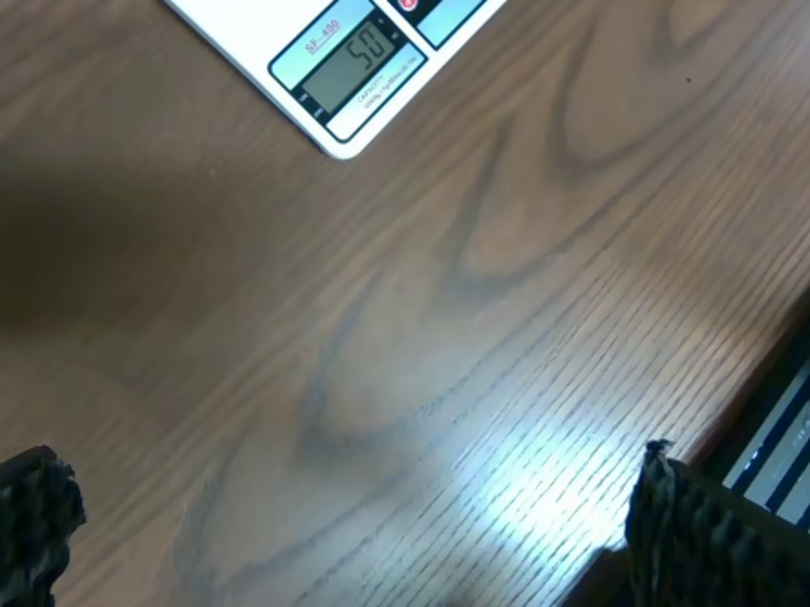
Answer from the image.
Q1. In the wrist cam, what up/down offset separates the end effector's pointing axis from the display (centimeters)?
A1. up 3.9 centimetres

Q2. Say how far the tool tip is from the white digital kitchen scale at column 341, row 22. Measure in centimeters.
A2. about 26.8 centimetres

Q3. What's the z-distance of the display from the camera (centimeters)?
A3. about 30.6 centimetres

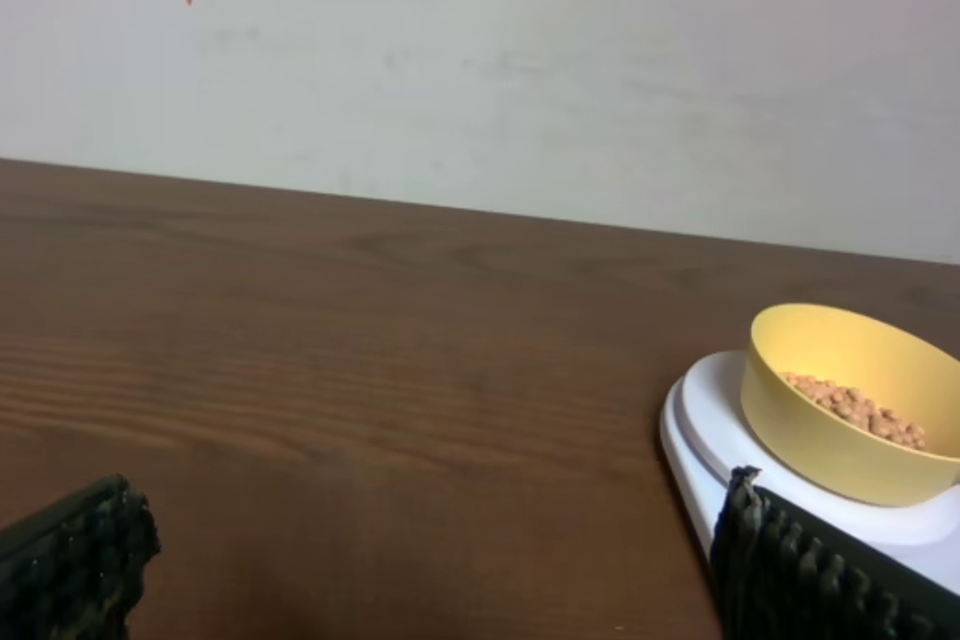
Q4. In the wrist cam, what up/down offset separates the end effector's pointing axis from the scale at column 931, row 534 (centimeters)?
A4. down 14.9 centimetres

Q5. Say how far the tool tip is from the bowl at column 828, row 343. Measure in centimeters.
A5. about 33.4 centimetres

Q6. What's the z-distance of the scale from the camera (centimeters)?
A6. about 28.2 centimetres

